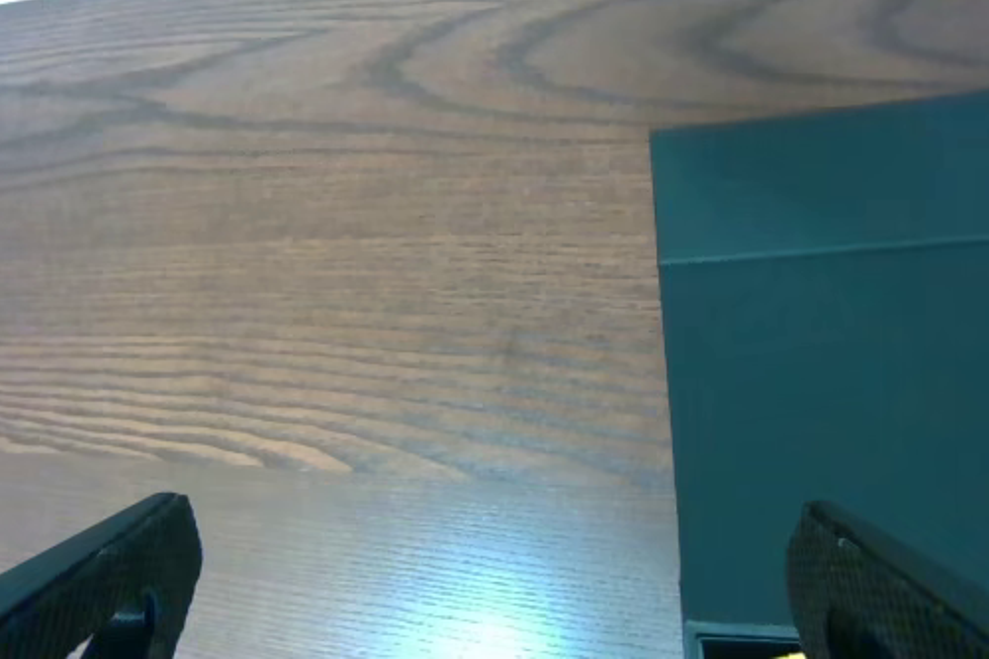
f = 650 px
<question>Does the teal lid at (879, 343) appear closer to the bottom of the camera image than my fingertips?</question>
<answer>nope</answer>
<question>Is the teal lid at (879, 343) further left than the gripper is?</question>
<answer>nope</answer>
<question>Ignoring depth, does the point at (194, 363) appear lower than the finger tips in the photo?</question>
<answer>nope</answer>
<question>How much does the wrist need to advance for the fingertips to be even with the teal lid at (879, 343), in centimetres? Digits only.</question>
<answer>18.6</answer>
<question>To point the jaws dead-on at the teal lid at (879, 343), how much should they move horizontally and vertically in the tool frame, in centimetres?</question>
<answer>right by 18.1 / down by 7.4</answer>
